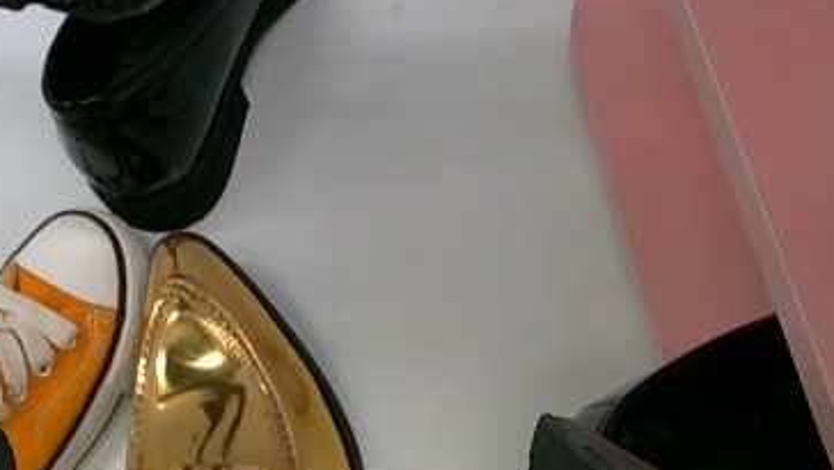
1. Should the operator aim the camera further left or right to push the glossy black shoe at (145, 97) out of the frame sooner?
Right.
2. If the image were rotated a full 360 degrees, which side would the glossy black shoe at (145, 97) be on, right or left?
Left.
